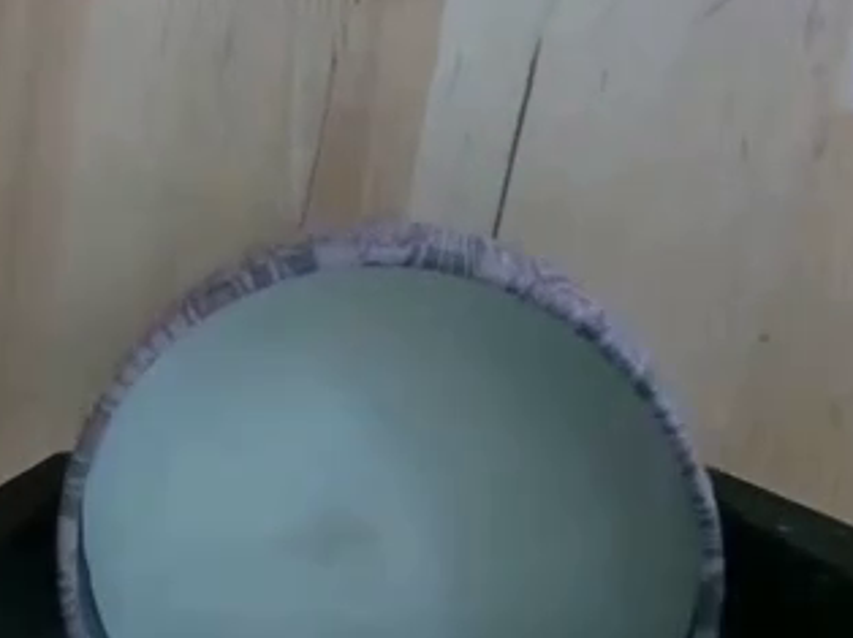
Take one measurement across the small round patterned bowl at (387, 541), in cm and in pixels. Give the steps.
Physical size: about 6.1 cm
Edges: (61, 533), (721, 533)
Size in pixels = 721 - 61 = 660 px
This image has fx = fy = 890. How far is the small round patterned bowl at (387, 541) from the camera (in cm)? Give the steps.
Distance = focal length * physical size / size in pixels = 890 * 6.1 / 660 = 8.2 cm
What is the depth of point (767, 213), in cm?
10.2
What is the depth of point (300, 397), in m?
0.087
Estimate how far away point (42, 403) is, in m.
0.115
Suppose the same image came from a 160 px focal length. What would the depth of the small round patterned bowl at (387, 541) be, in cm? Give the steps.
Distance = focal length * physical size / size in pixels = 160 * 6.1 / 660 = 1.5 cm
